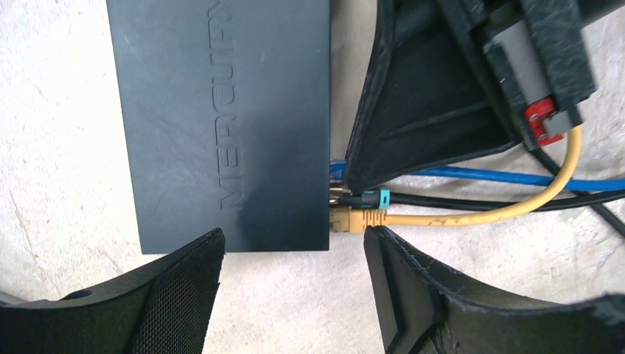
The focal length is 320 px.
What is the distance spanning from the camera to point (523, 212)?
16.7 cm

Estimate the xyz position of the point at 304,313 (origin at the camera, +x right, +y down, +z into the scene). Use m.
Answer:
(-0.008, 0.087, 0.205)

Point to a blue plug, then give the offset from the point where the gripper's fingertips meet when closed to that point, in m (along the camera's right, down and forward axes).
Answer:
(337, 171), offset (0.018, -0.029, 0.021)

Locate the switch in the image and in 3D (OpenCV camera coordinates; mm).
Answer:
(221, 125), at (-46, -26, 152)

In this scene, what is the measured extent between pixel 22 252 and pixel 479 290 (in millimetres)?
243

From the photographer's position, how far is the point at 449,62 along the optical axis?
0.389 feet

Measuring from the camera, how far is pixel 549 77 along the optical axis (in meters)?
0.094

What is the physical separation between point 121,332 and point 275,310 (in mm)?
151

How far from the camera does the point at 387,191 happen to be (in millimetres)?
174

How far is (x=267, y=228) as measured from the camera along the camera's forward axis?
16.4cm

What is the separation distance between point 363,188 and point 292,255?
0.214 feet

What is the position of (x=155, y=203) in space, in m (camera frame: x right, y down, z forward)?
(-0.082, 0.012, 0.159)

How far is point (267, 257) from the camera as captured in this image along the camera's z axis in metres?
0.195

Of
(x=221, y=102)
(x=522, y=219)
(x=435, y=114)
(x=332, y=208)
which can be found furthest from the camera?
(x=522, y=219)

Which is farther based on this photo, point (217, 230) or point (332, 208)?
point (332, 208)

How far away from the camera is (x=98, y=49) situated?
0.545 feet

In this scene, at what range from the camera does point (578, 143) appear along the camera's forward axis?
0.162 meters

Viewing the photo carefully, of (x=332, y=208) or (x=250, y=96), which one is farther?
(x=332, y=208)

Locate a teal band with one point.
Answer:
(384, 198)

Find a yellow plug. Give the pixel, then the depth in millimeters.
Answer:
[352, 220], 173 millimeters

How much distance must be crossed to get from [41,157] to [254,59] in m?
0.137
